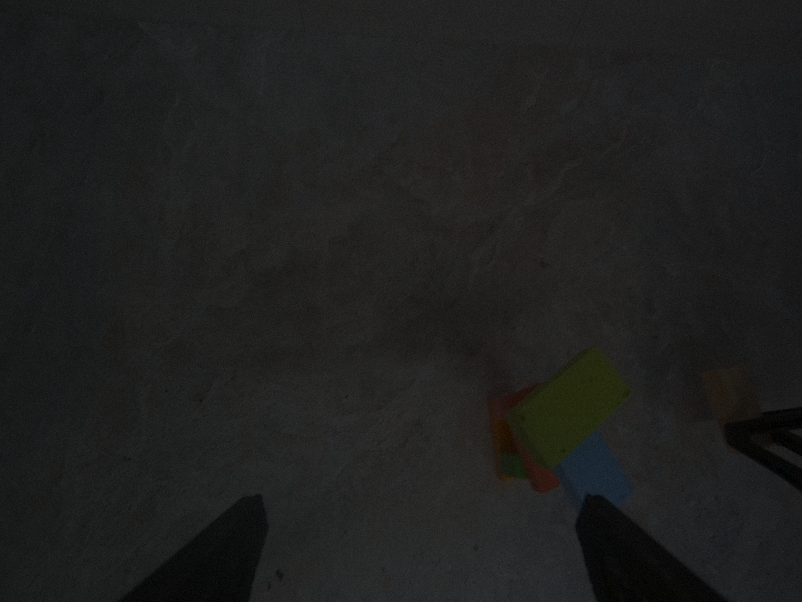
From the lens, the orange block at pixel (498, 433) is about 268 mm away.
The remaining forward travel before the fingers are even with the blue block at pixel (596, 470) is 64 mm.
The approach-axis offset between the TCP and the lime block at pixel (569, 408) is 71 mm.
